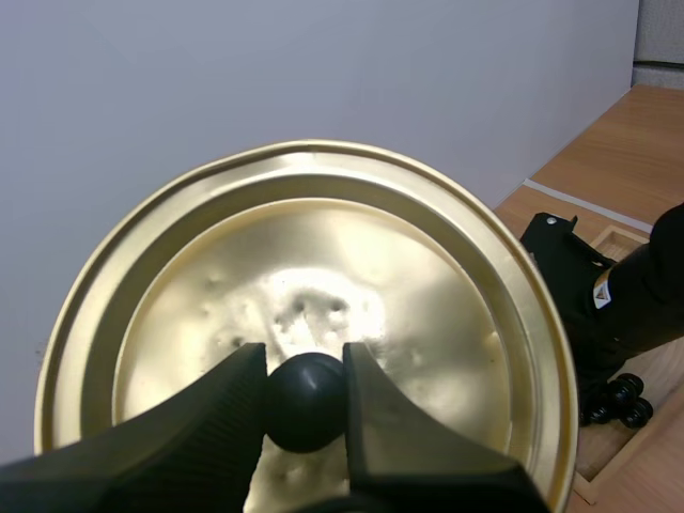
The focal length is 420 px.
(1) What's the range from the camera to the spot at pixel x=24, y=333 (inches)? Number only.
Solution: 12.8
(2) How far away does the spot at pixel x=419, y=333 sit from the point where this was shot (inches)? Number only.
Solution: 5.7
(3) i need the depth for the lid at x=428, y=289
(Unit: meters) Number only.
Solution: 0.149
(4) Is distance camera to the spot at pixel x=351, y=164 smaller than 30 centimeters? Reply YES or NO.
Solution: YES.
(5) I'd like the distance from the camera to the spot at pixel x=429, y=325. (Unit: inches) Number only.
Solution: 5.8
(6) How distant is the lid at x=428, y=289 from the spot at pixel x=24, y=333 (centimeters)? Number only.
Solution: 33.9
